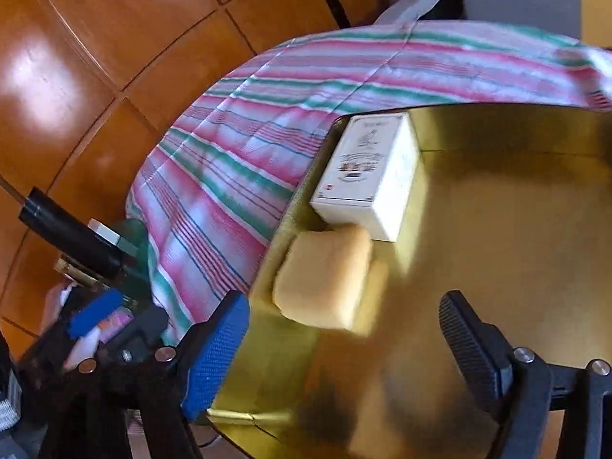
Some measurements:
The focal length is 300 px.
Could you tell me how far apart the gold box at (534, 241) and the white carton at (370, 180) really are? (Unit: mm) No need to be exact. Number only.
129
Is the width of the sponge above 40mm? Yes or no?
yes
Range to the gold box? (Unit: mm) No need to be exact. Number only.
182
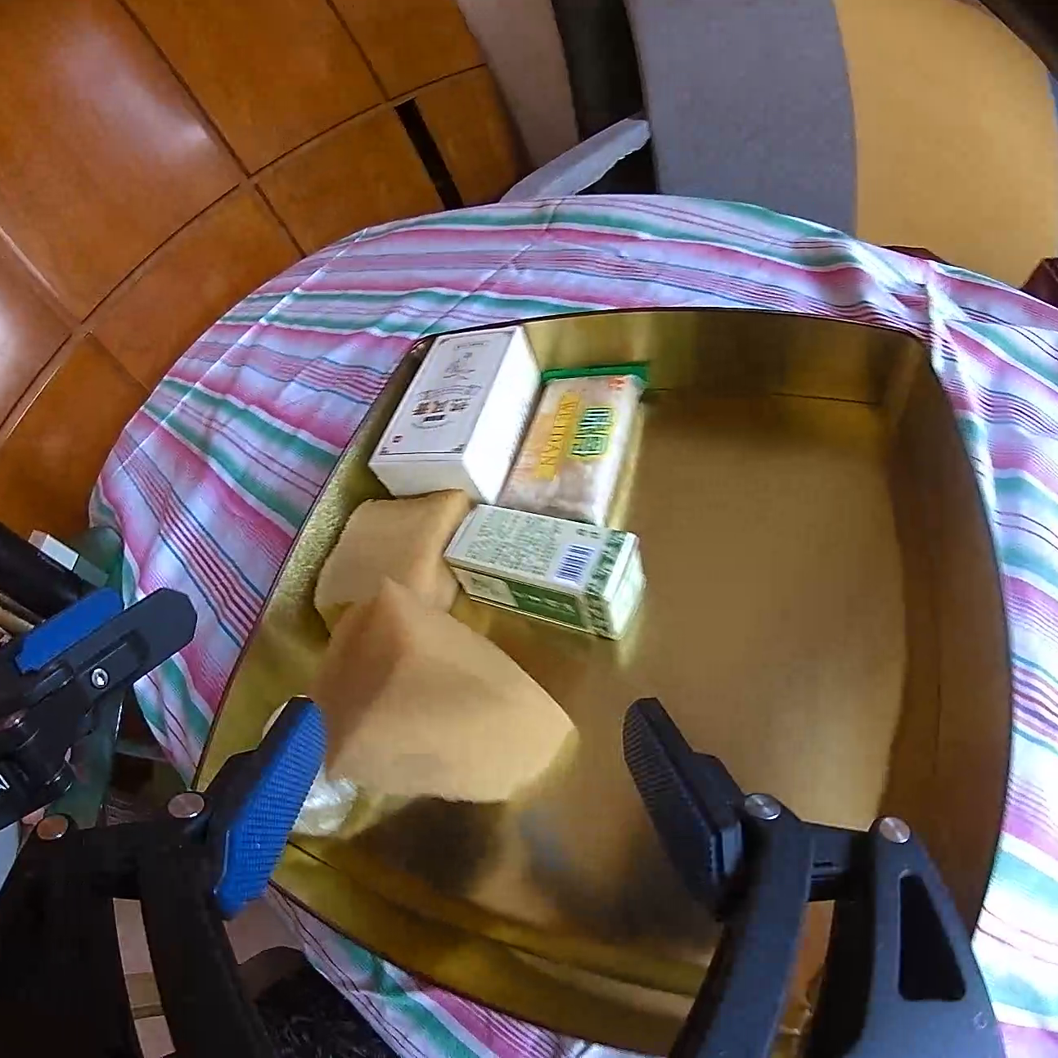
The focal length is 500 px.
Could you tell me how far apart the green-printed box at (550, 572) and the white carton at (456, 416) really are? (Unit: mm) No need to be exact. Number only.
87
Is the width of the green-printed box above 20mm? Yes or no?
yes
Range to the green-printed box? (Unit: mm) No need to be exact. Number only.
182
